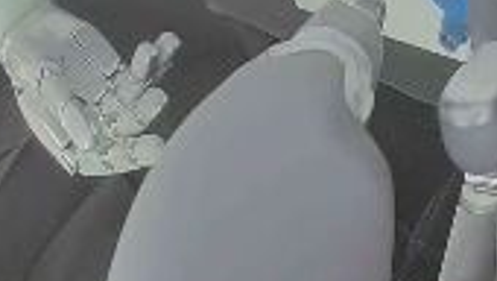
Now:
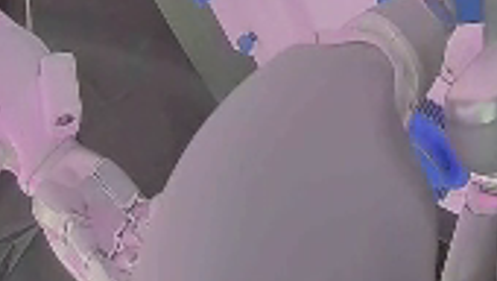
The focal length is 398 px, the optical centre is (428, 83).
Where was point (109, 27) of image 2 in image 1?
out of view
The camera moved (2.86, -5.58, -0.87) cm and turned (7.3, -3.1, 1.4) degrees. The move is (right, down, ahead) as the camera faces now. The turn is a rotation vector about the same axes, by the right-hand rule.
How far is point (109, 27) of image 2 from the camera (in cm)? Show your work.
Match in image 1: out of view, so can't triangulate
Depth by eye ≈ 91.6 cm
